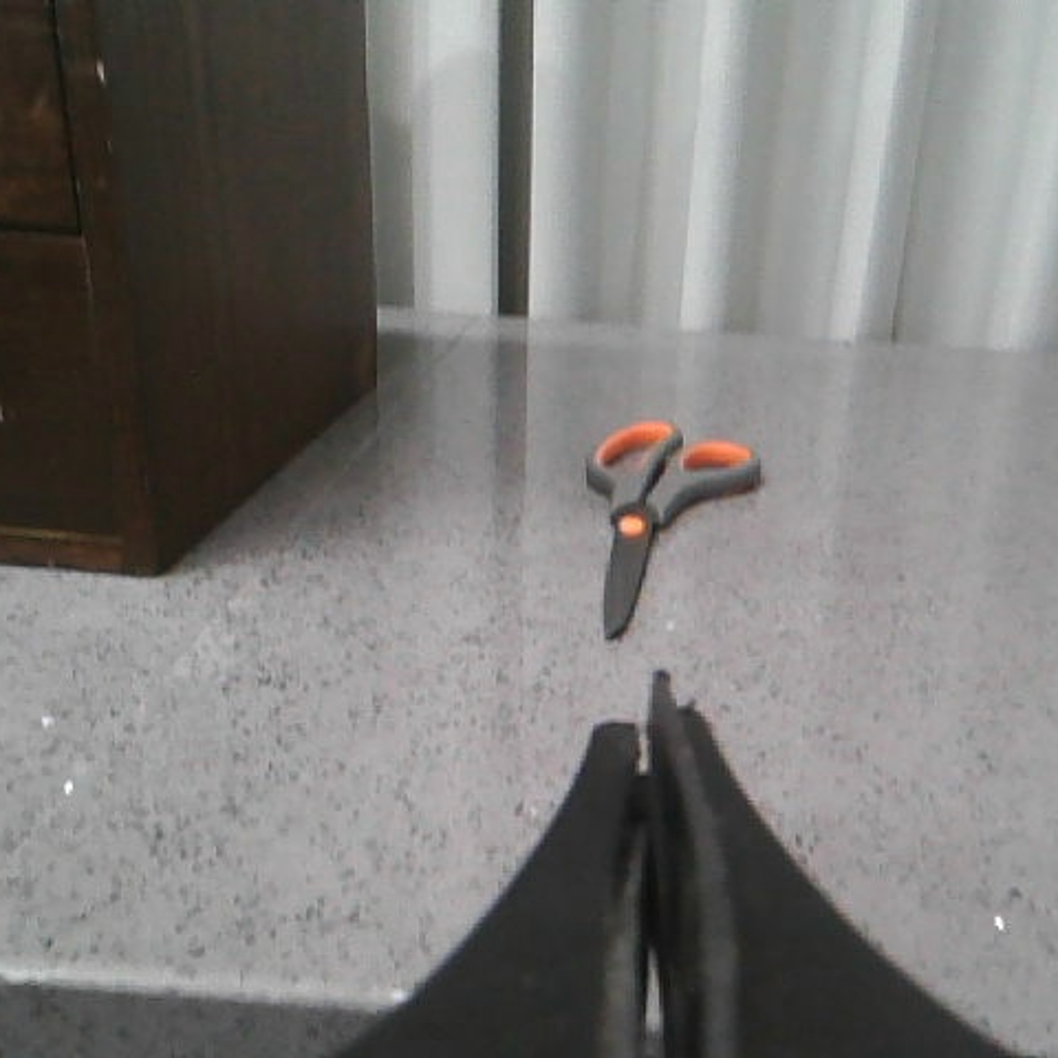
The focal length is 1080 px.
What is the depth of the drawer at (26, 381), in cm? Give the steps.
Real size ≈ 9.8 cm
Opposite edges: (26, 236), (26, 525)
Apparent size = 525 - 236 = 289 px
Distance = focal length × real size / apparent size = 1080 × 9.8 / 289 = 36.6 cm
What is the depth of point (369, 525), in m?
0.432
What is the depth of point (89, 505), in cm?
36.6
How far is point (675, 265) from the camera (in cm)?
78.1
